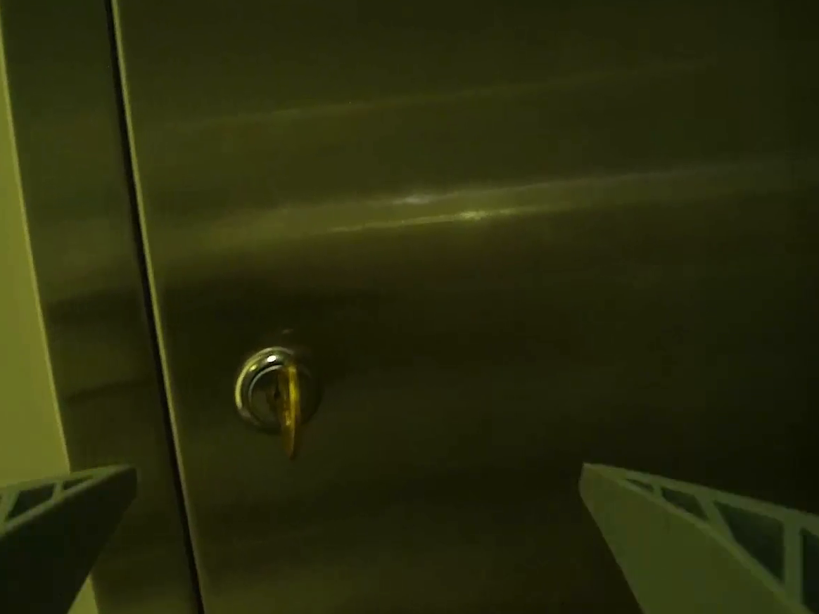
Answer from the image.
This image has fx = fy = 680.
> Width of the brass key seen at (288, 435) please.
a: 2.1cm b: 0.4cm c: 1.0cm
a
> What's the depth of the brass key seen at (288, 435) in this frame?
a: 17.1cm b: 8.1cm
a
